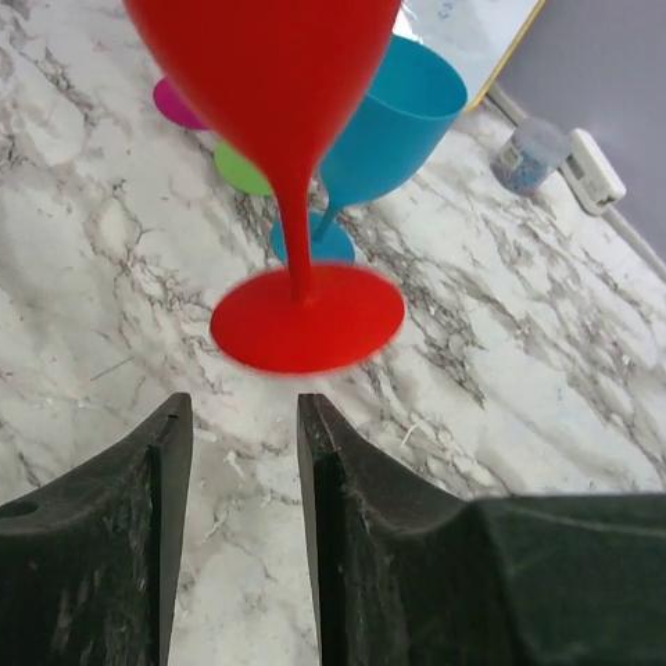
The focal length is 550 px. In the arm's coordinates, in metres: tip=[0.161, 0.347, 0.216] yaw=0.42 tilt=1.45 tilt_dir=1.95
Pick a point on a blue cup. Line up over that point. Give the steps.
Blue cup: pixel (416, 93)
Where the gripper would land: (160, 549)
Offset right in the image ≈ 0.130 m
Offset up in the image ≈ 0.266 m
Image right, in the arm's axes = (cos(yaw), sin(yaw)) = (cos(0.42), sin(0.42)) = (0.913, 0.408)
Image up, in the arm's axes = (-sin(yaw), cos(yaw)) = (-0.408, 0.913)
Move = offset right × image right + offset up × image up = 0.130 × (0.913, 0.408) + 0.266 × (-0.408, 0.913) = (0.010, 0.296) m
New position = tip + move = (0.161, 0.347) + (0.010, 0.296) = (0.171, 0.643) m
Distance to move = √(0.010² + 0.296²) = 0.296 m
Lined up to begin with (within 0.02 m)? 0.296 ≥ 0.02, so no
